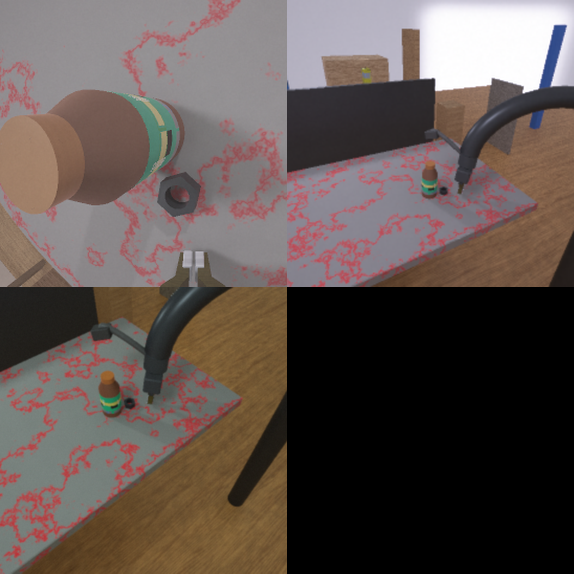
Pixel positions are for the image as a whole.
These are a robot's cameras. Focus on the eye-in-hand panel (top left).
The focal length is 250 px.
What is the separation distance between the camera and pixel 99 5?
0.181m

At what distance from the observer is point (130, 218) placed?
19.2cm

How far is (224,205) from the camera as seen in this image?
0.163 meters

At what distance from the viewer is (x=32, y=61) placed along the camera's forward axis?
0.212 m

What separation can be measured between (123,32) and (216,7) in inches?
2.70

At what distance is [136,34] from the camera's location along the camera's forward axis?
172 millimetres

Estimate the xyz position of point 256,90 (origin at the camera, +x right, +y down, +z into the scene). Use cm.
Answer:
(7.1, -3.5, 14.7)

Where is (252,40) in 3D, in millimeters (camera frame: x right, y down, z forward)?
(68, -69, 144)

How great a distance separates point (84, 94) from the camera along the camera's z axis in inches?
3.73

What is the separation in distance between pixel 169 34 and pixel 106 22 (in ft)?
0.175

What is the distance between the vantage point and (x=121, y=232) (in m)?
0.197

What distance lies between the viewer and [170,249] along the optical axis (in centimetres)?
18.3

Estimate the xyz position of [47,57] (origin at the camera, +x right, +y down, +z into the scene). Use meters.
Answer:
(-0.087, -0.076, 0.205)

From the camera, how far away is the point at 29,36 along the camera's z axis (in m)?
0.211
